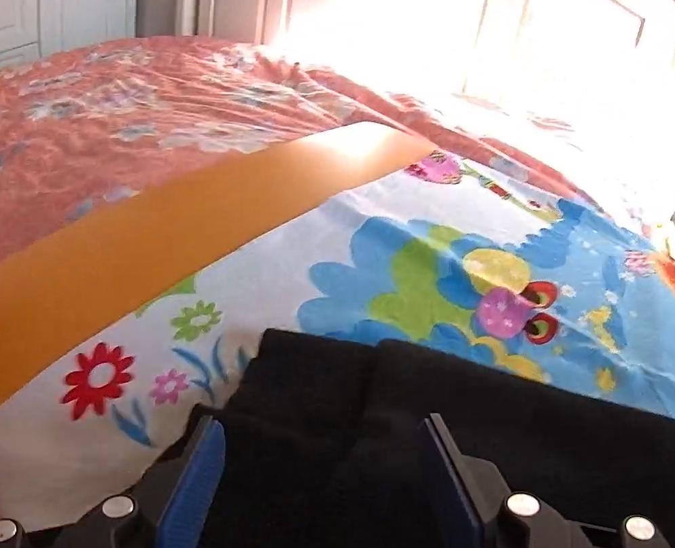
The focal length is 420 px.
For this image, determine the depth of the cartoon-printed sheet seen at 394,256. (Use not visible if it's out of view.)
The range from the camera to the cartoon-printed sheet seen at 394,256 is 12.6 in.
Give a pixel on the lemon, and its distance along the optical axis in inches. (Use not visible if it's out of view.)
not visible
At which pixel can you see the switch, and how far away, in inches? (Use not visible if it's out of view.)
not visible
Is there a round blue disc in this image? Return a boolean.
false
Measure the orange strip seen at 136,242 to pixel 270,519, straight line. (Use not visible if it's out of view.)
The direct distance between the orange strip seen at 136,242 and pixel 270,519 works out to 8.9 in.
